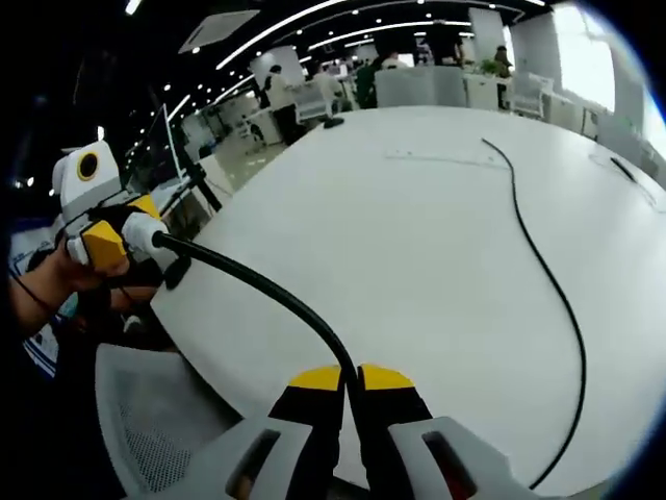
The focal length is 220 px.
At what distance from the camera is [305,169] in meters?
0.581

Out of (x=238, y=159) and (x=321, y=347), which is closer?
(x=321, y=347)

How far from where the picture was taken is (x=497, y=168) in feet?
1.198

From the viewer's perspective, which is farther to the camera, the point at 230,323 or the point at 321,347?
the point at 230,323

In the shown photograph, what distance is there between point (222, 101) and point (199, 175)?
18.882ft

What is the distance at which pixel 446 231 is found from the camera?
11.70 inches

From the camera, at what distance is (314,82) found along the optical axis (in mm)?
2060

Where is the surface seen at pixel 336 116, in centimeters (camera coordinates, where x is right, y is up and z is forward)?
(-3.4, 76.4, 100.2)

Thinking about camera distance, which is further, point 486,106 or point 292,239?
point 486,106

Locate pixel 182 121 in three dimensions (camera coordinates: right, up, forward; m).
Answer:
(-3.852, 3.302, 3.434)

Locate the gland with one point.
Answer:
(143, 232)

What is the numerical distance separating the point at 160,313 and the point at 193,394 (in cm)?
26.3

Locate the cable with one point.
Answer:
(260, 286)

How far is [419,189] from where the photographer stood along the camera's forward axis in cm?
38.0

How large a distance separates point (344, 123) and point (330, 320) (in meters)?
0.871

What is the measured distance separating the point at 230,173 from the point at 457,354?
13.552 ft

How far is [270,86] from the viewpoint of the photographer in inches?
94.48

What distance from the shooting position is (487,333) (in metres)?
0.191

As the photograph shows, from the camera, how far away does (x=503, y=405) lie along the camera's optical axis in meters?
0.135
